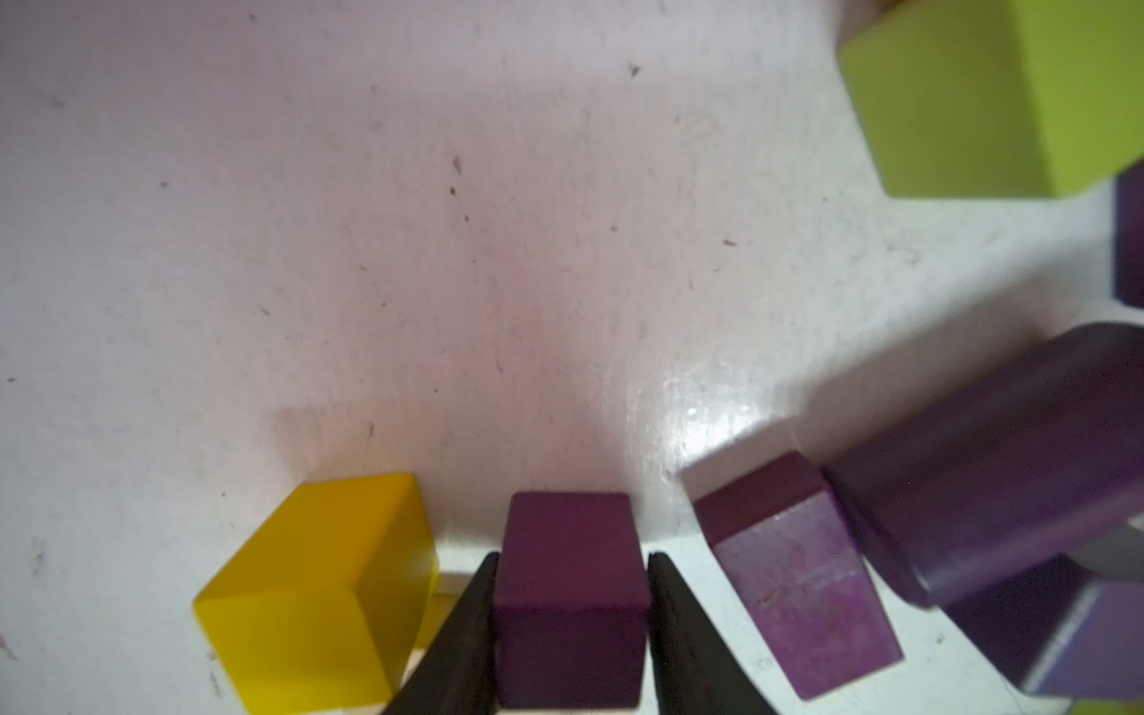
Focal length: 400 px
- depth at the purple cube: 7.2cm
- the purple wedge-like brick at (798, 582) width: 2.7cm
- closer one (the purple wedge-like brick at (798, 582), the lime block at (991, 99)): the lime block
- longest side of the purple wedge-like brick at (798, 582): 5.8cm
